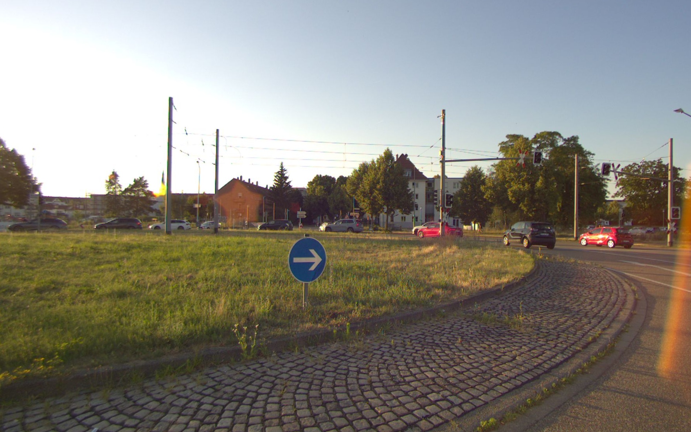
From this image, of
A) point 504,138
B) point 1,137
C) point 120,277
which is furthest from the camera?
point 1,137

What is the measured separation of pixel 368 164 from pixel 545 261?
155 ft

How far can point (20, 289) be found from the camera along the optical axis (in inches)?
232

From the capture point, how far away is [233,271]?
7467mm

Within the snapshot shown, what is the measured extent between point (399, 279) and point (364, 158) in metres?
64.6

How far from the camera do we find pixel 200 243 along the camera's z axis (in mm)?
13436

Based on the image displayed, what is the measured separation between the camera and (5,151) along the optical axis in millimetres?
56892

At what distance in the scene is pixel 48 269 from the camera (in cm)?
767

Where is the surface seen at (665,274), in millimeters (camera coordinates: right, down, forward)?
(9239, 1613, 10982)

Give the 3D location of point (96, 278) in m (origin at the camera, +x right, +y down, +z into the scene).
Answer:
(-4.27, 1.03, 6.68)

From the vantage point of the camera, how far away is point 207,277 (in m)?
6.90

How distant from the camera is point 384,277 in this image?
7.52 meters

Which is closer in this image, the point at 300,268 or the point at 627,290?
the point at 300,268

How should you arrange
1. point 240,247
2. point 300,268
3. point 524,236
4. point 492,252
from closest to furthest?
point 300,268 → point 240,247 → point 492,252 → point 524,236

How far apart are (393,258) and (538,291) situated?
15.4ft

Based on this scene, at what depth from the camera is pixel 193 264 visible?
8210mm

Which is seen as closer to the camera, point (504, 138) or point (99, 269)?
point (99, 269)

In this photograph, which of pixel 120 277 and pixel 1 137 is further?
pixel 1 137

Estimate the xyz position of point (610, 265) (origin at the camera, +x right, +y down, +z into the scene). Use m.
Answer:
(8.93, 1.60, 12.85)

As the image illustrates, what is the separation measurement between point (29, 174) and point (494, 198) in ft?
227

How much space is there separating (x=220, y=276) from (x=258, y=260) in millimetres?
2113

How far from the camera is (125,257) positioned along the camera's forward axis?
932cm

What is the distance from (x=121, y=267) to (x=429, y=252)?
9.22 m
